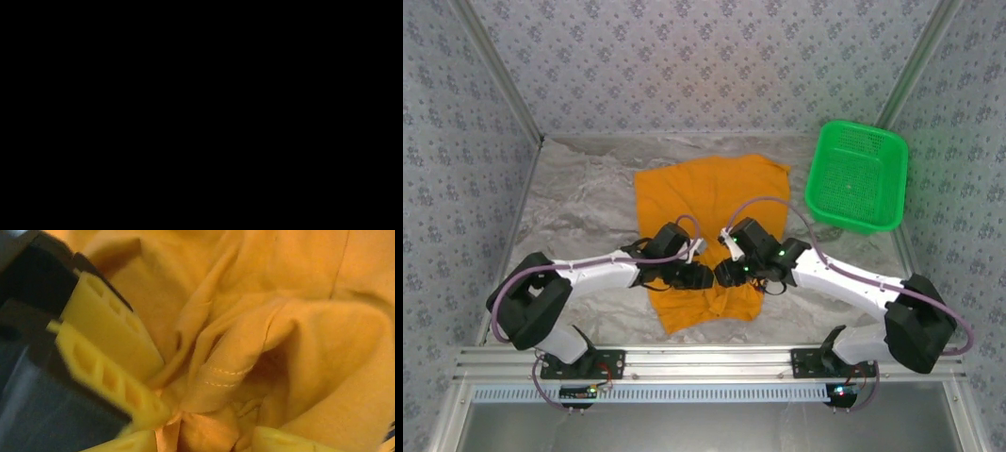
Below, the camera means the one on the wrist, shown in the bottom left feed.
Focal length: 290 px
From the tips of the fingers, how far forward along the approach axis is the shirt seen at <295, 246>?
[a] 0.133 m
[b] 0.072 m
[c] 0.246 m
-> b
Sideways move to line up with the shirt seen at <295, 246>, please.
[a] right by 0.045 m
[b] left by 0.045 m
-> a
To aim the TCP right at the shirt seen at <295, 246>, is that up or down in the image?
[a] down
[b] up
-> b
